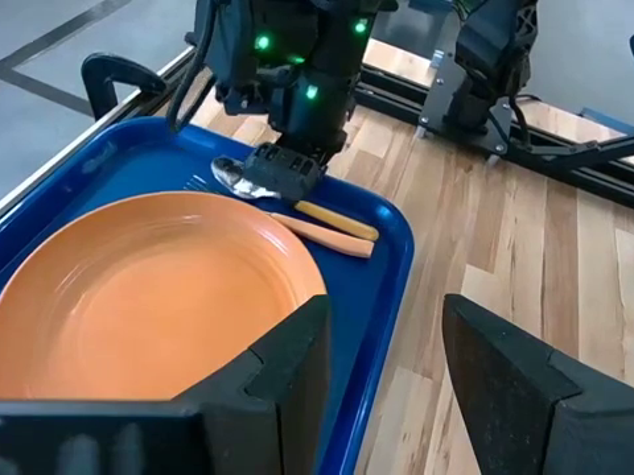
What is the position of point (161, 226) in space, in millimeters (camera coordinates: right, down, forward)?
(-147, -11, 423)

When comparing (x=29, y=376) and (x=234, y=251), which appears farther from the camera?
(x=234, y=251)

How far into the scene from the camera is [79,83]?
193.1 centimetres

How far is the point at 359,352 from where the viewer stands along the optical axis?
0.39 meters

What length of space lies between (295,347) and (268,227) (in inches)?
13.79

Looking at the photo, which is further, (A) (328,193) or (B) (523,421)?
(A) (328,193)

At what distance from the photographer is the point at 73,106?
6.029ft

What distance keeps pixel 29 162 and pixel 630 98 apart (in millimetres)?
2824

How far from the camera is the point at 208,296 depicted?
1.297 ft

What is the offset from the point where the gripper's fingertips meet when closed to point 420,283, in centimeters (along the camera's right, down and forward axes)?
(9.0, 2.8, 33.5)

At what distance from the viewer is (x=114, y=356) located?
351 mm

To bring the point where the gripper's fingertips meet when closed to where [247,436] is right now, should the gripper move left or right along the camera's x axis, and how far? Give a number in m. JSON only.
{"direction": "left", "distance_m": 0.027}

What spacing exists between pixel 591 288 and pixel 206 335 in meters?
0.42

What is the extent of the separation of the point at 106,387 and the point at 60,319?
71 mm

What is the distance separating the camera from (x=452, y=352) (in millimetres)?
95

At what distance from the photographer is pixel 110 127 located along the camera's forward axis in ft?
1.57

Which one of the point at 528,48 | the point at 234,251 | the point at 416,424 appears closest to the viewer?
the point at 416,424

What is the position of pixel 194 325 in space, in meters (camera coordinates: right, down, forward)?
(-0.104, 0.076, 0.377)

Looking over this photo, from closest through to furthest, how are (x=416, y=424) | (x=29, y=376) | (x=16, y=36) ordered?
1. (x=29, y=376)
2. (x=416, y=424)
3. (x=16, y=36)

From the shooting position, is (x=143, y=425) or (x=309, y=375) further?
(x=309, y=375)

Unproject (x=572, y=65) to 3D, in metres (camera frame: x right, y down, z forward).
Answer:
(1.460, -0.986, 2.317)

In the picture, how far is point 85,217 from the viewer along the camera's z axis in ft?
1.28

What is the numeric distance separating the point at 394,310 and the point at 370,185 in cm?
18.0

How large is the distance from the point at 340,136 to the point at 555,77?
251.6 cm

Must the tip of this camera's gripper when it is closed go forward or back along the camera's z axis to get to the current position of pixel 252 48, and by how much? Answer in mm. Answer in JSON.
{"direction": "forward", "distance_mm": 183}

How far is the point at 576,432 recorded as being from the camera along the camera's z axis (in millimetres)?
52

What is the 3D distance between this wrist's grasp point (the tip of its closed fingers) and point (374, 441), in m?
0.28
